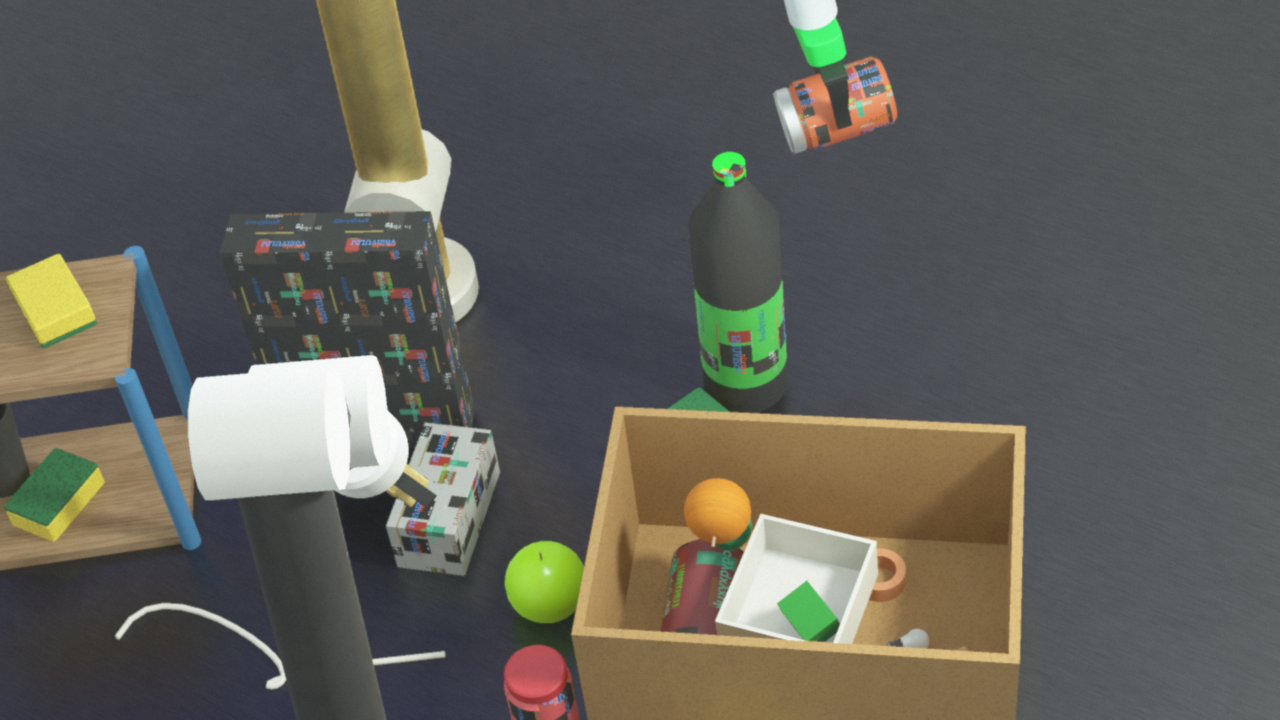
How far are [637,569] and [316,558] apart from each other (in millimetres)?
748

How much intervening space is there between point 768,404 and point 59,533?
28.90 inches

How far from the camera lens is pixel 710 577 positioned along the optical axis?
1977mm

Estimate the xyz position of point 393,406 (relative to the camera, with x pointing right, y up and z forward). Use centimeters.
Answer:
(-25.1, -4.7, 217.4)

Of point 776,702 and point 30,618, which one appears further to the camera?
point 30,618

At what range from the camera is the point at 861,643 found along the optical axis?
6.582 ft

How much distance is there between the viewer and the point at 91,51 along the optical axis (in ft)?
8.923

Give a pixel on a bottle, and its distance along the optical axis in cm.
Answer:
(738, 291), 208.0 cm

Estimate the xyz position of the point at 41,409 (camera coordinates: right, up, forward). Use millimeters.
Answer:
(-646, -53, 2306)

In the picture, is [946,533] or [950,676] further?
[946,533]

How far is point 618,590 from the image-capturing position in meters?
2.018

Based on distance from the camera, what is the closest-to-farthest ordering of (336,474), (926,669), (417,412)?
1. (336,474)
2. (926,669)
3. (417,412)

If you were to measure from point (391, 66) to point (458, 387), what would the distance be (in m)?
0.328

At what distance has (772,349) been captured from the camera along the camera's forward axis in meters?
2.159

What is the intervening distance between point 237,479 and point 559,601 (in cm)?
73.3

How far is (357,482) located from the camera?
1601 millimetres

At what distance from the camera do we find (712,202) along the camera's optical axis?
6.676 feet

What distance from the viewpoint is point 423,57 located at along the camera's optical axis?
2653 mm
